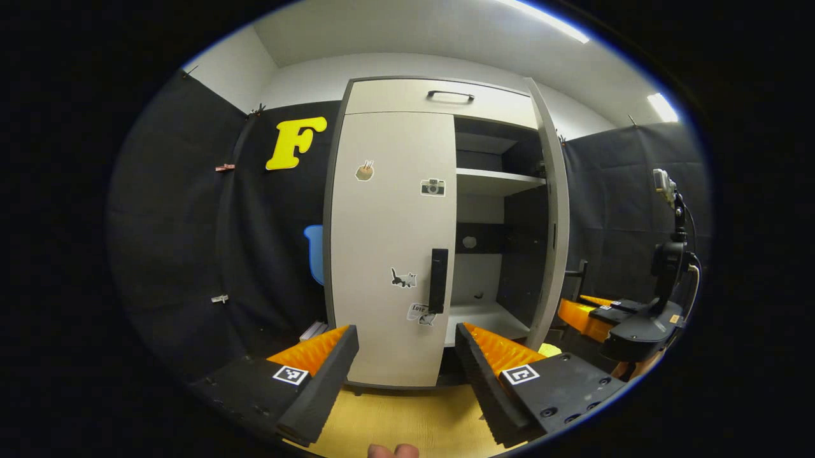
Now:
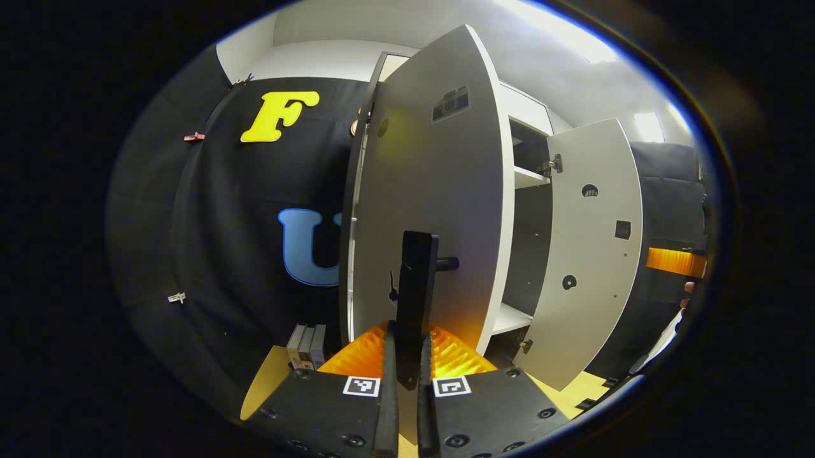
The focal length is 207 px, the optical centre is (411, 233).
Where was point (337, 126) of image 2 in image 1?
hidden
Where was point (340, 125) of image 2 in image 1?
hidden
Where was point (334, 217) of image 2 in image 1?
hidden
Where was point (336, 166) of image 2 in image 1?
hidden
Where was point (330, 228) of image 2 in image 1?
hidden
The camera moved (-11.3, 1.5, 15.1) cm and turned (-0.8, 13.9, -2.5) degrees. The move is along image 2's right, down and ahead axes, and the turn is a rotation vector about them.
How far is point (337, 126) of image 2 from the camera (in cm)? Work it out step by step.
Same point in image 1: hidden, so can't triangulate
Depth ≈ 38.5 cm
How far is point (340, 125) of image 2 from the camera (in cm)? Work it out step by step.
Same point in image 1: hidden, so can't triangulate
Depth ≈ 38.8 cm
